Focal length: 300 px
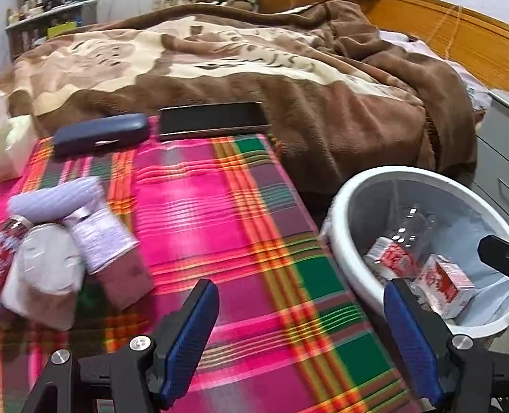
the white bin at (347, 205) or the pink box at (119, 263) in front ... the pink box
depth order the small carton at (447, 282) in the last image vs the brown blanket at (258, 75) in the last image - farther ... the brown blanket
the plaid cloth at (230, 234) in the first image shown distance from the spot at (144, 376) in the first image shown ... 0.196 m
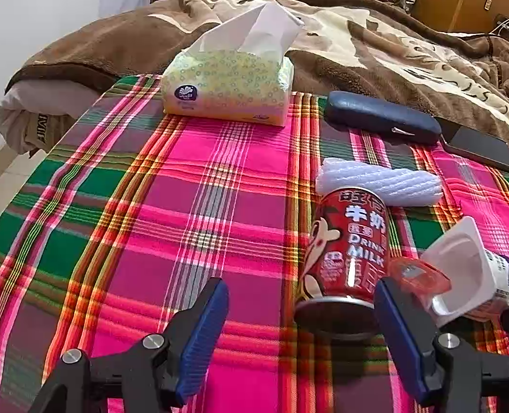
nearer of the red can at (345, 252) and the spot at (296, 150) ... the red can at (345, 252)
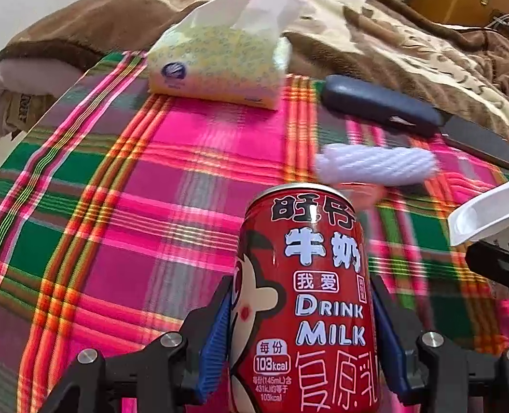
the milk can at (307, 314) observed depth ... 0.083 m
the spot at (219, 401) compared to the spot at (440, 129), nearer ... the spot at (219, 401)
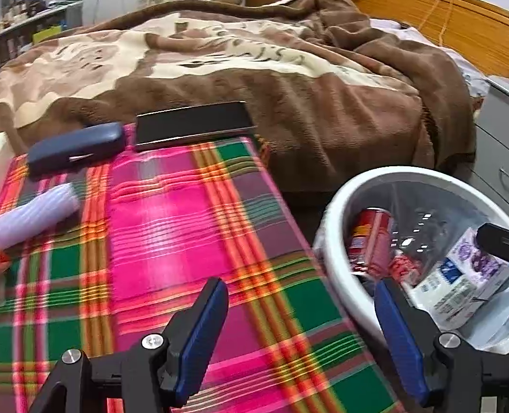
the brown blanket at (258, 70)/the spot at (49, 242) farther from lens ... the brown blanket at (258, 70)
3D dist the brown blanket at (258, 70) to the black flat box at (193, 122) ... 0.312 m
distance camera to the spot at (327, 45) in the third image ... 0.452 m
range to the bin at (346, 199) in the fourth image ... 0.274 m
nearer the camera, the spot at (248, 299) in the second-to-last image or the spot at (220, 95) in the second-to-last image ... the spot at (248, 299) in the second-to-last image
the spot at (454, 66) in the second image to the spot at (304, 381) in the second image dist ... 1.261 m
